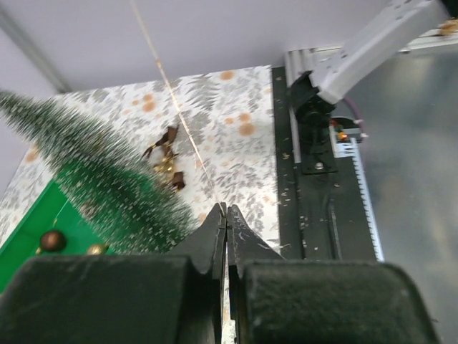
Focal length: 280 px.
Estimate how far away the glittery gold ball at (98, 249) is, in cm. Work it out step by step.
True span ≈ 3.6 cm
Edge pixels: (87, 249), (106, 249)
Span in the image = 106 − 87 = 19 px
Depth = focal length × true span ÷ span in the image = 280 × 3.6 ÷ 19 = 53.1 cm
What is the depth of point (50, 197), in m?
0.624
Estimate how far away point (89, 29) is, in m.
0.758
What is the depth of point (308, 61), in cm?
76.1
